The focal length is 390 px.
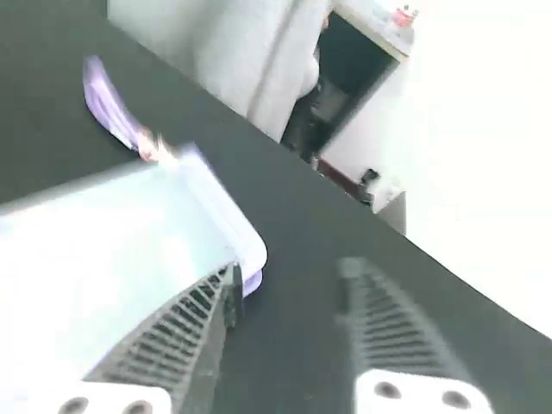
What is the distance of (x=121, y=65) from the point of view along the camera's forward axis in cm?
43.1

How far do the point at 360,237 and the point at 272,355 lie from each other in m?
0.215

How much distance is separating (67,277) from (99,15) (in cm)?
34.4

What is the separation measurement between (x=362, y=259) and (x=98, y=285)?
0.968 ft

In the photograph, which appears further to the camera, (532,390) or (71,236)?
(532,390)

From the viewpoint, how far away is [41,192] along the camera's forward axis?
0.967 ft

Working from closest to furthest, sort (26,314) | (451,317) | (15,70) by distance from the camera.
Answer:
1. (26,314)
2. (15,70)
3. (451,317)

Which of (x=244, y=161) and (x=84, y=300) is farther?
(x=244, y=161)

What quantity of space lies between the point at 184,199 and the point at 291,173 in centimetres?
16.8

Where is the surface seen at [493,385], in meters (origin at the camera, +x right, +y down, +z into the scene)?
(0.261, 0.215, 0.459)

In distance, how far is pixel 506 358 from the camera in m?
0.509

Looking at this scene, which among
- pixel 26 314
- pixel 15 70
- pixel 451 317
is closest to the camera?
pixel 26 314

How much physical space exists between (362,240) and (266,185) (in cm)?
14.1

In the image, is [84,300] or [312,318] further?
[312,318]

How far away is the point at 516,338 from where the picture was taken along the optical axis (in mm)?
553

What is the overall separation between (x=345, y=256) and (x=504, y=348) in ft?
0.889

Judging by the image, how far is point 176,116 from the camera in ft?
1.412

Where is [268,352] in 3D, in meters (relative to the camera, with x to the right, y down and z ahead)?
(-0.002, 0.122, 0.319)

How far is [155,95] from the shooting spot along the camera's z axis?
43.2cm

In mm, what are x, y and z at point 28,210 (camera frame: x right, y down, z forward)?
(-173, 6, 279)

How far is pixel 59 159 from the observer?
320 millimetres

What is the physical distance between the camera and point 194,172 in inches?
14.86

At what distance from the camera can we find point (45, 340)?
0.239 metres
